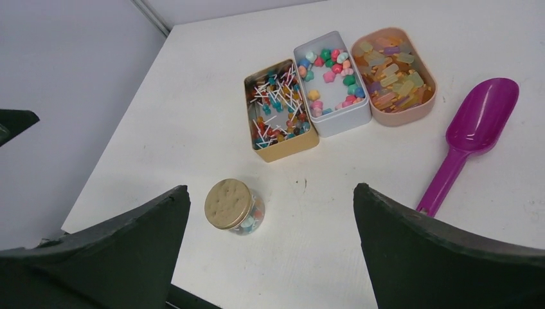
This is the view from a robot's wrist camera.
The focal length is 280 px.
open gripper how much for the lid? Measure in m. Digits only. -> 0.081
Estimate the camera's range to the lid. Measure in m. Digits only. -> 0.446
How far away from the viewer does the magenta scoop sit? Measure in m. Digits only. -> 0.369
